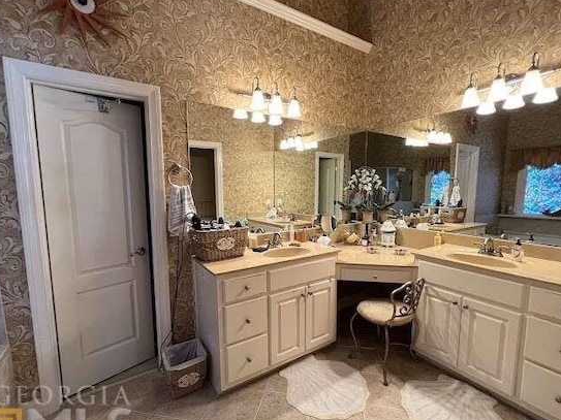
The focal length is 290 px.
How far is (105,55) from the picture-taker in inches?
73.5

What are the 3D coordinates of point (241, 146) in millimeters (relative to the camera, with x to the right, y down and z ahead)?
(-329, -536, 2491)

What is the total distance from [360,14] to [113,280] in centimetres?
342

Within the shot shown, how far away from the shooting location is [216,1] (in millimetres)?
2245

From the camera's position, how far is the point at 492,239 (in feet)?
7.28

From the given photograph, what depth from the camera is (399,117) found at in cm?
290

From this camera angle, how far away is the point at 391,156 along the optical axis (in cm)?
296

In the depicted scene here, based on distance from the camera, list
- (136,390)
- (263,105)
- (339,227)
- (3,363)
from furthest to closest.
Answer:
1. (339,227)
2. (263,105)
3. (136,390)
4. (3,363)

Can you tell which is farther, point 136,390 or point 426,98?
point 426,98

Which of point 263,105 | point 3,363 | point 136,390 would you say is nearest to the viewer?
point 3,363

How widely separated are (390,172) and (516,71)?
1.21m

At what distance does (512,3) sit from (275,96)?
183cm

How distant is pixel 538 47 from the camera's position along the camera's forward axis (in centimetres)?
200

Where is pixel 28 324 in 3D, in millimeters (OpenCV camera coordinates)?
(-1487, 681, 1728)

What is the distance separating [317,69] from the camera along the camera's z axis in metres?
2.84

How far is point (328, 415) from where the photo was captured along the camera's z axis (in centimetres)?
175

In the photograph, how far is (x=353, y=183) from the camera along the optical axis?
10.0 ft

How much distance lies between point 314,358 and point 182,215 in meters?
1.54

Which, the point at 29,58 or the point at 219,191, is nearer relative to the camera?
the point at 29,58

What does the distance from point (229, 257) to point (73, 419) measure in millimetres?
1349

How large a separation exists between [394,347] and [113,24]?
3.17m

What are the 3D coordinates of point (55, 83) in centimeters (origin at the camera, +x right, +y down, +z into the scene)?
(-129, -73, 173)

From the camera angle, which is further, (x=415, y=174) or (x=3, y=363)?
(x=415, y=174)
